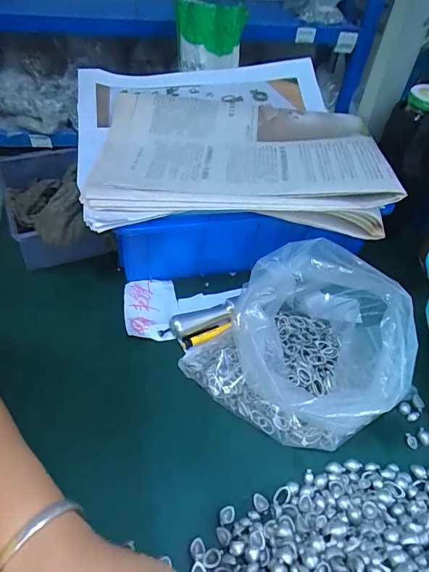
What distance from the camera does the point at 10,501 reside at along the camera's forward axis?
234 mm

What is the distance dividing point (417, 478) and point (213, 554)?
0.549 feet

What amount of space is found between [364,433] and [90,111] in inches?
16.88

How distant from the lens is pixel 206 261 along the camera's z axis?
431 mm

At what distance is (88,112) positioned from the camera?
0.45 meters

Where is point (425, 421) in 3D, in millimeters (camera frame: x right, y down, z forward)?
(181, 116, 354)

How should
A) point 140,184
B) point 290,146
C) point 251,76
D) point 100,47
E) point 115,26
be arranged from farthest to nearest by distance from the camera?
point 115,26 → point 100,47 → point 251,76 → point 290,146 → point 140,184

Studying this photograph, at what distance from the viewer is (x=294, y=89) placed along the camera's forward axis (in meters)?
0.50

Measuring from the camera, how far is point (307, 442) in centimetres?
32.6

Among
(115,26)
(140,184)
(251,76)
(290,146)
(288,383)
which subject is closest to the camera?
(288,383)

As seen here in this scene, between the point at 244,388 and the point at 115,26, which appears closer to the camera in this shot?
the point at 244,388

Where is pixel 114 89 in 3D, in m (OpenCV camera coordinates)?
(-0.123, -0.241, 0.506)

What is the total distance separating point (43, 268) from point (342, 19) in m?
1.61

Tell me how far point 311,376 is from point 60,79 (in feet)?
7.30

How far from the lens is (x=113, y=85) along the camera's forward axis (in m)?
0.52

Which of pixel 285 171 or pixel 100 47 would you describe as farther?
pixel 100 47

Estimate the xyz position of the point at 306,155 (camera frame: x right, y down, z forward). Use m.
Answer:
(0.090, -0.129, 0.407)

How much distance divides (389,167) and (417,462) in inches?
10.07

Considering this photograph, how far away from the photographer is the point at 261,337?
1.152ft

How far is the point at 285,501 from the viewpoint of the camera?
299mm

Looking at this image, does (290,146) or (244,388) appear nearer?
(244,388)

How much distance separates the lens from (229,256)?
434mm

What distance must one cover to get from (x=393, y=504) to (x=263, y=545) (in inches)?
3.99
